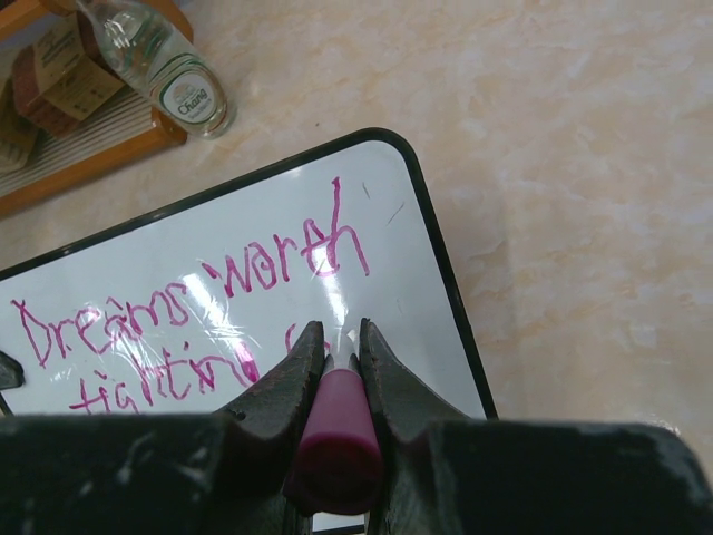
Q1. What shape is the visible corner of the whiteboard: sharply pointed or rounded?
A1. Rounded

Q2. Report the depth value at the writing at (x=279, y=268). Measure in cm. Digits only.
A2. 21.9

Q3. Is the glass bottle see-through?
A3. Yes, it is

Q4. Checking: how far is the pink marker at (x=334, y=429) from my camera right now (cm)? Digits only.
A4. 7.5

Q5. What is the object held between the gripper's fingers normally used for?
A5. Writing or drawing

